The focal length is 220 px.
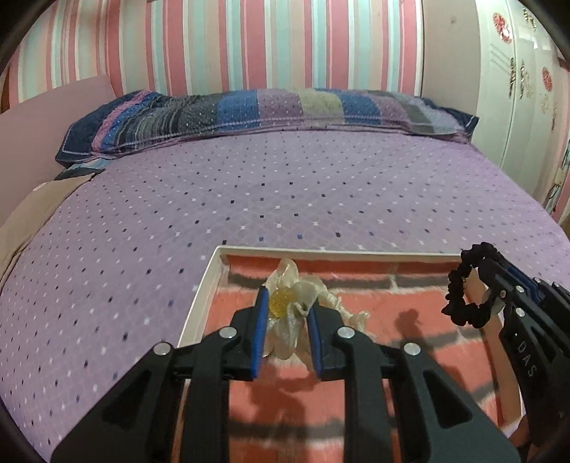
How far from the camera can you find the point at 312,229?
0.31 m

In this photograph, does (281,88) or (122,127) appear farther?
(281,88)

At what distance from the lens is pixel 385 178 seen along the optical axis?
0.44 metres

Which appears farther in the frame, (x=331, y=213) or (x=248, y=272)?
(x=331, y=213)

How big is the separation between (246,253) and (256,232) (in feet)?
0.23

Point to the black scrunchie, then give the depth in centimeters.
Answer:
[459, 292], 13.6 centimeters

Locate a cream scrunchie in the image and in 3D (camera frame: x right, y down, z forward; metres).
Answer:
[299,306], at (0.007, 0.036, 0.104)

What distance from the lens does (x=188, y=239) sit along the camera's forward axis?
0.30 m

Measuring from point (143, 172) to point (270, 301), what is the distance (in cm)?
62.2

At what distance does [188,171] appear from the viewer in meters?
0.50

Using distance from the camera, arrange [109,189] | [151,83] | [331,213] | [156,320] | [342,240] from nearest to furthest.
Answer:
[156,320], [342,240], [331,213], [109,189], [151,83]

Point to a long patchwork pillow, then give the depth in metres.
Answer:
[267,110], 0.724 metres

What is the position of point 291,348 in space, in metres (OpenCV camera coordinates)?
(0.003, 0.063, 0.109)

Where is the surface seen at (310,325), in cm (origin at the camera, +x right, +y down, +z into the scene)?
(1.1, 3.8, 8.5)

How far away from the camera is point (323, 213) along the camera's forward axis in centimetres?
33.8

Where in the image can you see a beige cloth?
(32, 217)

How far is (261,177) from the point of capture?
0.44 metres

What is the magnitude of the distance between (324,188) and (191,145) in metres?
0.55

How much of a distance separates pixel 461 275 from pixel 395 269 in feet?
0.36

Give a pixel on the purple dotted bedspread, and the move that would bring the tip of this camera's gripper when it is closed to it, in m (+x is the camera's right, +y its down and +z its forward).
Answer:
(285, 199), offset (0.000, -0.092, 0.241)

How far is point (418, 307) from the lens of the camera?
8.07 inches

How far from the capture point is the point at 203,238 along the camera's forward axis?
30.4 centimetres

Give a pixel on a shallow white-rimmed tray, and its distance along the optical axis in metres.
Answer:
[202,295], 0.199 metres
